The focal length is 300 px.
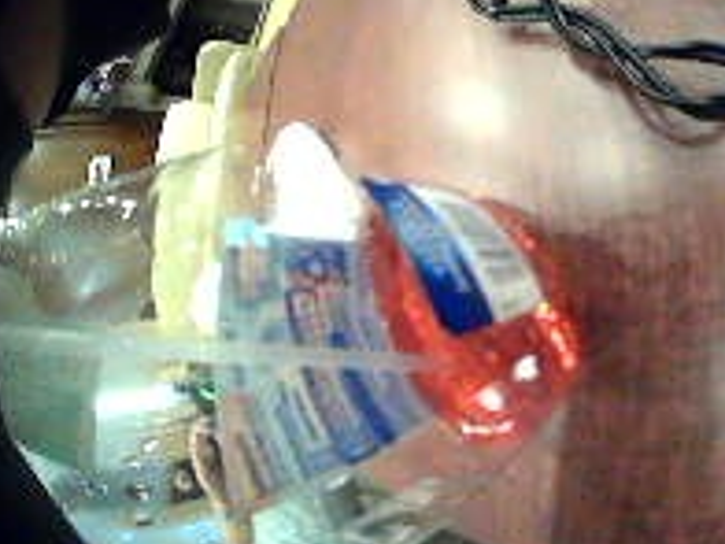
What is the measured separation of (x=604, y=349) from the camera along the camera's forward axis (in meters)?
0.098

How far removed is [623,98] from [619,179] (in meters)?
0.038

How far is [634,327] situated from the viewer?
0.087m

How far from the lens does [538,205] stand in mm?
120

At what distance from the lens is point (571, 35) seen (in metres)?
0.080

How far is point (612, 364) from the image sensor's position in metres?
0.095

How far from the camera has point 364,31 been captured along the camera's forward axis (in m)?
0.229

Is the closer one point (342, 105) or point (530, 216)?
point (530, 216)

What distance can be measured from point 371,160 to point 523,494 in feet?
0.821

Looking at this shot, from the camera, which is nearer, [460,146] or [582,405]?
[582,405]

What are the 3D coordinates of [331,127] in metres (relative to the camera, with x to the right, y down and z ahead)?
(-0.035, -0.139, 0.274)

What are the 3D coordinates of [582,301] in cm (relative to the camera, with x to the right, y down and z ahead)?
(9.3, 1.5, 10.6)

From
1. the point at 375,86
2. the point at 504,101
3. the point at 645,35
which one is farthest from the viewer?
the point at 375,86

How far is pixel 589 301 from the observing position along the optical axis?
104 millimetres

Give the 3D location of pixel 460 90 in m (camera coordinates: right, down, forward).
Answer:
(0.055, -0.107, 0.150)

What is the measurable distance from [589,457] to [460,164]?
172mm

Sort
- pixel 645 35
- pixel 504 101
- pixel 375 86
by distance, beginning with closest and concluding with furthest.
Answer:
pixel 645 35 < pixel 504 101 < pixel 375 86

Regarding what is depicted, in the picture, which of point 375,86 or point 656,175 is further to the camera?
point 375,86

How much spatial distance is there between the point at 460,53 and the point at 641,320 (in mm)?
178

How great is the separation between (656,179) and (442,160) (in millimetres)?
118

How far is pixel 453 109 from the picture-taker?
0.511 feet

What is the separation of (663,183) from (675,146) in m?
0.017

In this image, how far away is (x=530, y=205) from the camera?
0.124m
